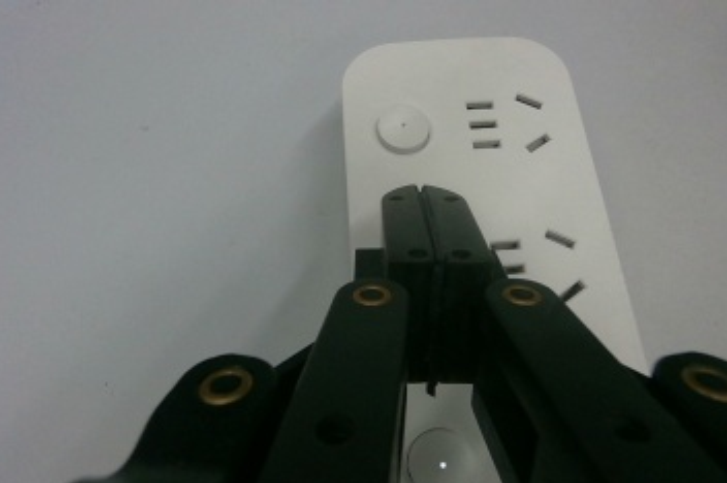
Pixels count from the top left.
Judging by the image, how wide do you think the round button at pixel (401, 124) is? 1.4 cm.
